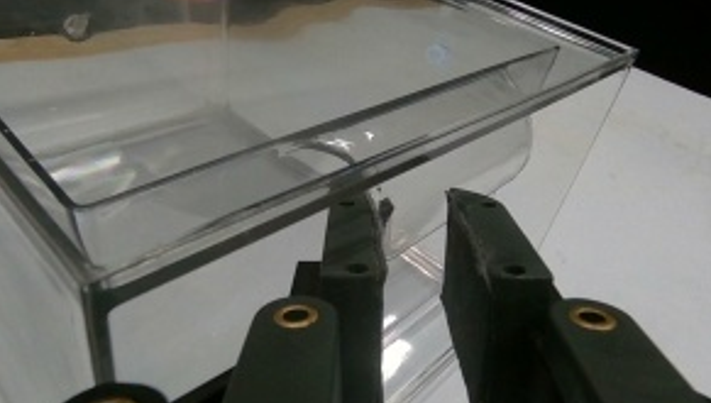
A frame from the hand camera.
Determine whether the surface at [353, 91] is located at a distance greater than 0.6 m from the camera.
no
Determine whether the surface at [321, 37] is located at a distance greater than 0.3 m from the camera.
no
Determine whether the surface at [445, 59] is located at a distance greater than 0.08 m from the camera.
yes
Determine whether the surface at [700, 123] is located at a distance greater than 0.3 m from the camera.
yes
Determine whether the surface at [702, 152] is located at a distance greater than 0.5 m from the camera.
no
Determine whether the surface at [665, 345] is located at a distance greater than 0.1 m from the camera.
yes
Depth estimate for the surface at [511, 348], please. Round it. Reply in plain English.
0.08 m.
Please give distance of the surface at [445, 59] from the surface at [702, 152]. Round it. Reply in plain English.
Around 0.29 m, point to point.
